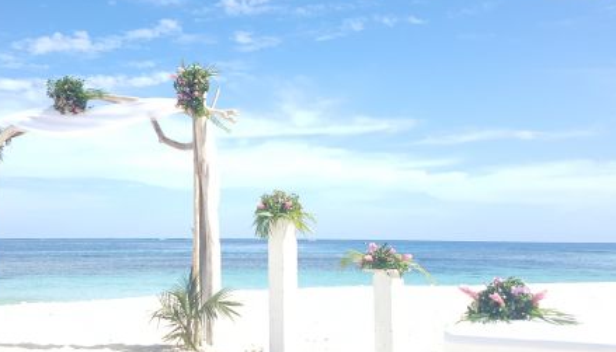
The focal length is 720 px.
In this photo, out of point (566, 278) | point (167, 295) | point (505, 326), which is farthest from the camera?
point (566, 278)

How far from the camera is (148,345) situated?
29.2ft

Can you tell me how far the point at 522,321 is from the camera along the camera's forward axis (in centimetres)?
477

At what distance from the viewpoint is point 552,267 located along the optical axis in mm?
46382

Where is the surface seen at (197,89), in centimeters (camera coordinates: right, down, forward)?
(-136, -107, 879)

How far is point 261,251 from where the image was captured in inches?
2917

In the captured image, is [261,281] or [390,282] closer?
[390,282]

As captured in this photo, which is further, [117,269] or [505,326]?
[117,269]

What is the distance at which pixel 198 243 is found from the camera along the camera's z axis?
8.68m

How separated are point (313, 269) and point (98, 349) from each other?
29.1 meters

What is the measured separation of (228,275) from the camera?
106 feet

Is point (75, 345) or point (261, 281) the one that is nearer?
point (75, 345)

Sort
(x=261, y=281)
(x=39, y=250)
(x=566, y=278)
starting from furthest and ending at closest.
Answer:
(x=39, y=250)
(x=566, y=278)
(x=261, y=281)

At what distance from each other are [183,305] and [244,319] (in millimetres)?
3573

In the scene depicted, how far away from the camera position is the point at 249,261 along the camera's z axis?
4736cm

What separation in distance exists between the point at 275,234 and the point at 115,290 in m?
15.6

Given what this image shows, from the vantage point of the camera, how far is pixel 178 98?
8.89m

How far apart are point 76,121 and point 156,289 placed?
47.2 feet

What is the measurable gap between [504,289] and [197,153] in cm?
472

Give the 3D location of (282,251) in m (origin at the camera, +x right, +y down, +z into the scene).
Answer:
(-0.28, 0.82, 7.91)

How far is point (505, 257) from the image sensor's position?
64184 mm

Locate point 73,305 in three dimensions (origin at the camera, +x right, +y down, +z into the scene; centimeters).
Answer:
(-485, 268, 1474)

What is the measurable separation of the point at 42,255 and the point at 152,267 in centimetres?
1807
